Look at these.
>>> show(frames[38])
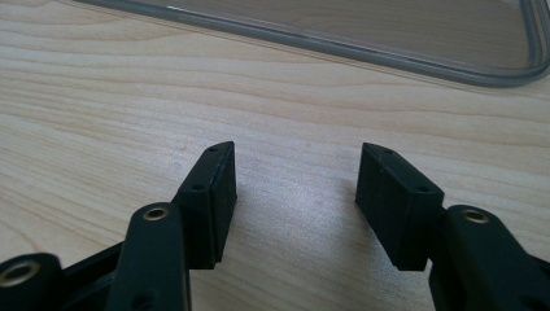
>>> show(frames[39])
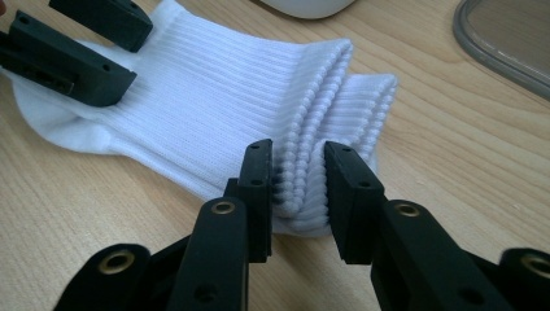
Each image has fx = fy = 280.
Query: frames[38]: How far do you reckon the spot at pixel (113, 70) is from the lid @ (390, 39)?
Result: 0.149 m
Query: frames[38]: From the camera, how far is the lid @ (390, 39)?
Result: 0.156 m
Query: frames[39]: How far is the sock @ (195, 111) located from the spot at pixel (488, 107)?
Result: 0.149 m
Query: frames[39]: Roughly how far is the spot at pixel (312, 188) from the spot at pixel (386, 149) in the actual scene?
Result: 0.057 m
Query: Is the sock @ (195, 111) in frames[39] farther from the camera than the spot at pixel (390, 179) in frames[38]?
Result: yes
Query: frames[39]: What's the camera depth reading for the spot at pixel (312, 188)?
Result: 0.095 m
